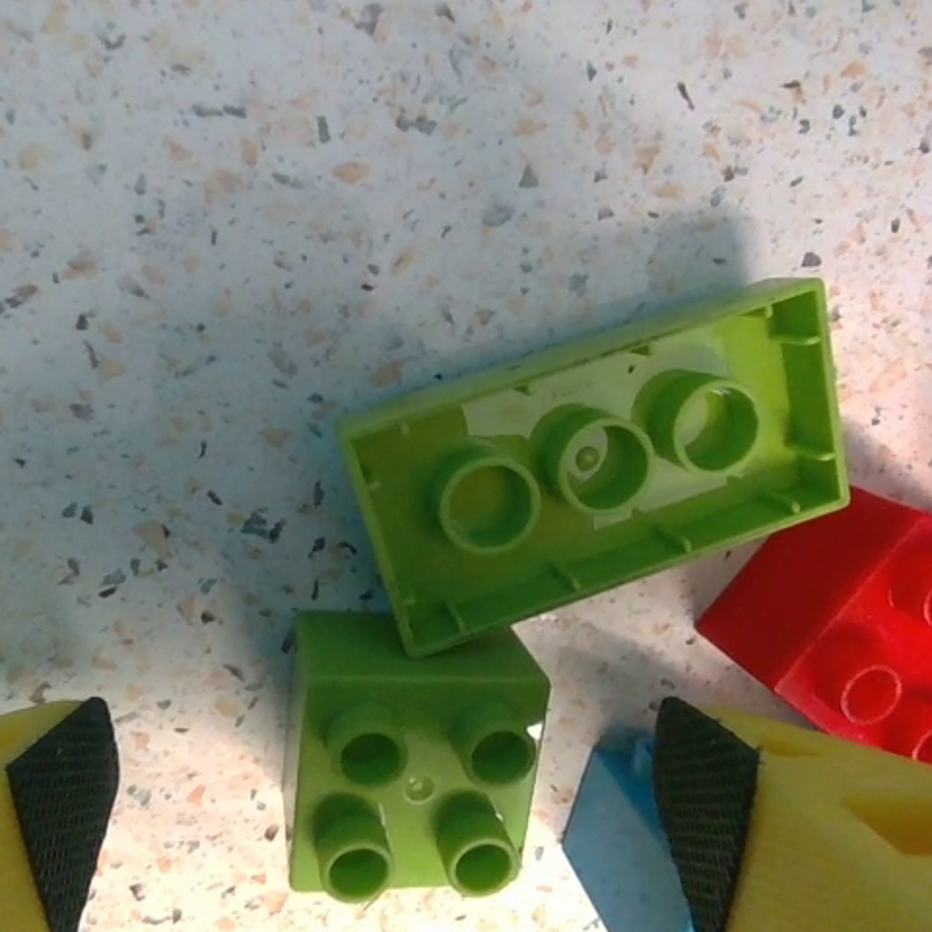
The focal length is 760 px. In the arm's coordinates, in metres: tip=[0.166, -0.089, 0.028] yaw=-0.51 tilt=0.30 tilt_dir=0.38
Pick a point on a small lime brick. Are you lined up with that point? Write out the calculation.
Small lime brick: at (414, 748)
Going straight down, the gripper lands at: (383, 738)
Offset right in the image ≈ 0.005 m
Offset up in the image ≈ -0.004 m
Image right, in the arm's axes = (cos(yaw), sin(yaw)) = (cos(-0.51), sin(-0.51)) = (0.873, -0.488)
Image up, in the arm's axes = (-sin(yaw), cos(yaw)) = (0.488, 0.873)
Move = offset right × image right + offset up × image up = 0.005 × (0.873, -0.488) + (-0.004) × (0.488, 0.873) = (0.002, -0.006) m
Target = tip + move = (0.166, -0.089) + (0.002, -0.006) = (0.168, -0.095) m
Distance to move = √(0.002² + (-0.006)²) = 0.006 m
Lined up (within 0.02 m)? 0.006 < 0.02, so yes
